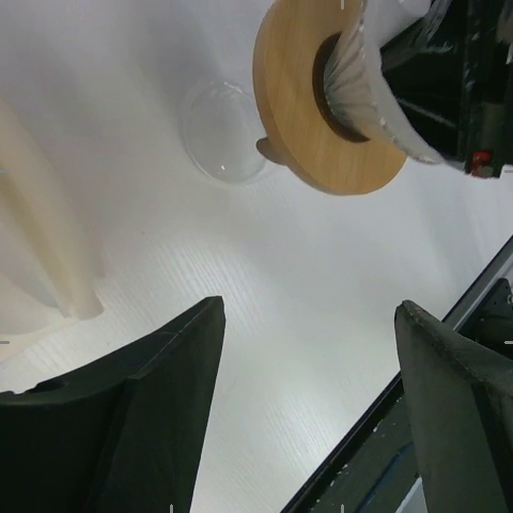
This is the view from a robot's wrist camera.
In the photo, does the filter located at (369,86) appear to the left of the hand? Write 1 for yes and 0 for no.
0

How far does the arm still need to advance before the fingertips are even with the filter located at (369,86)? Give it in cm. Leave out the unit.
9.0

